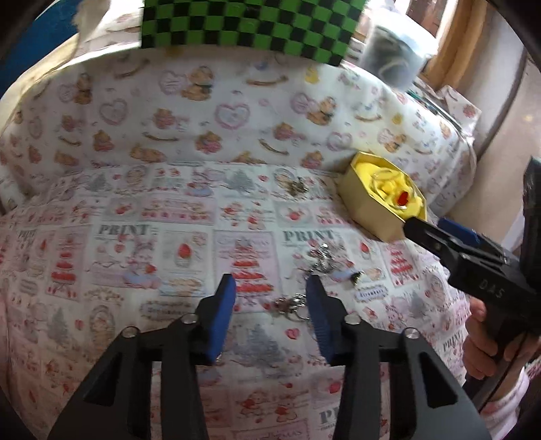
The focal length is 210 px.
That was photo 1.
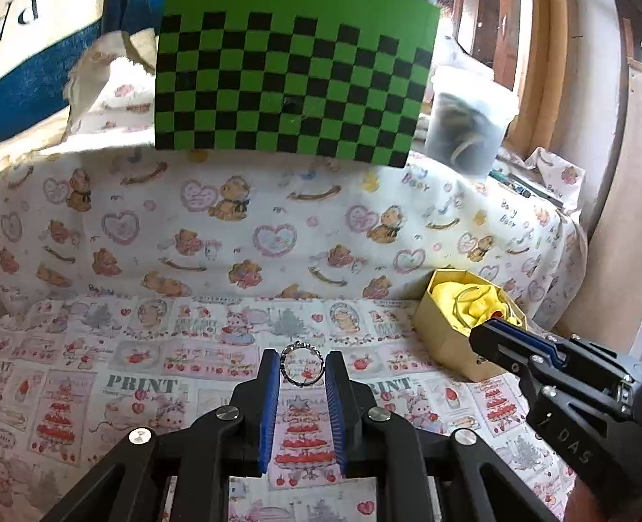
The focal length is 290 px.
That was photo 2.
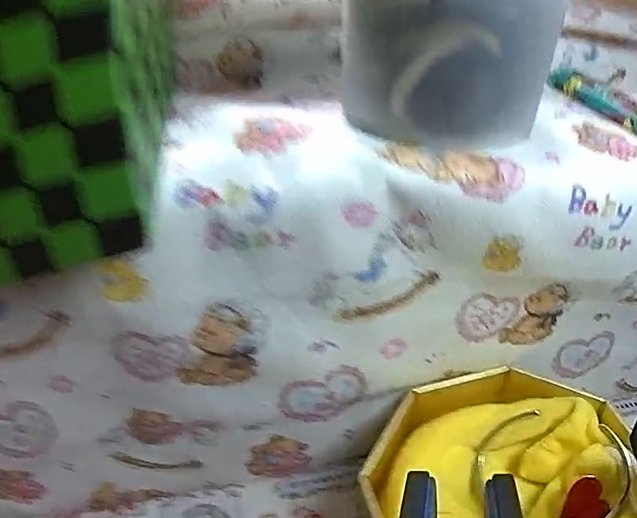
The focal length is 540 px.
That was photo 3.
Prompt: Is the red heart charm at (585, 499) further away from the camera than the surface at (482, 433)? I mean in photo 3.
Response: nope

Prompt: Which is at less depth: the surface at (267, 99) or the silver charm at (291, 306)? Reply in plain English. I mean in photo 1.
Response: Of the two, the surface at (267, 99) and the silver charm at (291, 306), the one nearest the camera is the silver charm at (291, 306).

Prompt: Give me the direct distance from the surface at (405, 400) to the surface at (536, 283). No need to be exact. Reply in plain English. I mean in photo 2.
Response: The distance from the surface at (405, 400) to the surface at (536, 283) is 30 cm.

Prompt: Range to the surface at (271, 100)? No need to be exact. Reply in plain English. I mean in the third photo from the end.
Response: The surface at (271, 100) lies at roughly 18 cm from the camera.

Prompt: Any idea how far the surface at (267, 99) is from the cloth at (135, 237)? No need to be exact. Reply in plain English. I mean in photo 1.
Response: Taking depth into account, the surface at (267, 99) and the cloth at (135, 237) are 18 cm apart.

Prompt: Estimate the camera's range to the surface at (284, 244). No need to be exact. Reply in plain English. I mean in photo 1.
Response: The estimated depth of the surface at (284, 244) from the camera is 19 cm.

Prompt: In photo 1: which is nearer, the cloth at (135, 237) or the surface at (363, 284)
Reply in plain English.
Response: Between the cloth at (135, 237) and the surface at (363, 284), the lens is nearest to the cloth at (135, 237).

